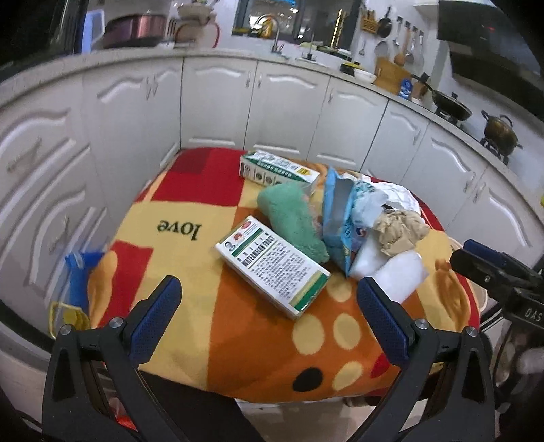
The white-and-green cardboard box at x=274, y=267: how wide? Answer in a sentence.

From the image, the width of the white-and-green cardboard box at x=274, y=267 is estimated at 5 centimeters.

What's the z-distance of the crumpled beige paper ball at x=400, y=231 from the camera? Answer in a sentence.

The crumpled beige paper ball at x=400, y=231 has a depth from the camera of 18 centimeters.

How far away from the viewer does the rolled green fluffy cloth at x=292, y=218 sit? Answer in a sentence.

The rolled green fluffy cloth at x=292, y=218 sits 22 centimeters from the camera.

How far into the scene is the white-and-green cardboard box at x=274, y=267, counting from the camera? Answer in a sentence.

The white-and-green cardboard box at x=274, y=267 is at a depth of 18 centimeters.

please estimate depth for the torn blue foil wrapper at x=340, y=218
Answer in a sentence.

From the lens, the torn blue foil wrapper at x=340, y=218 is about 19 centimeters away.

